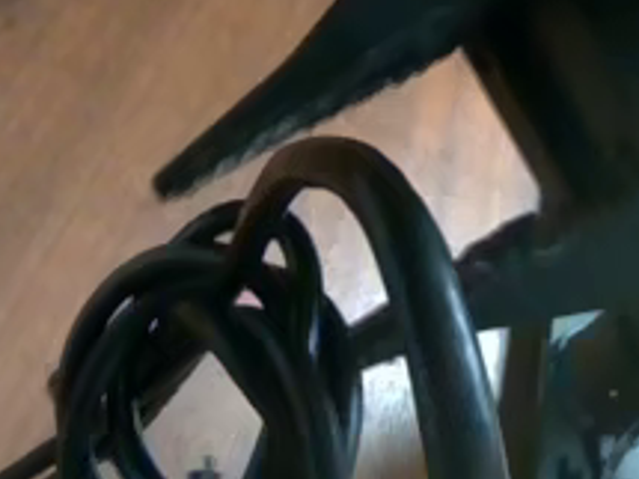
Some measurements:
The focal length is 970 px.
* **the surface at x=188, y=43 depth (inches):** 22.4
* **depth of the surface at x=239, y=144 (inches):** 6.8
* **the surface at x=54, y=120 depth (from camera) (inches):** 20.0
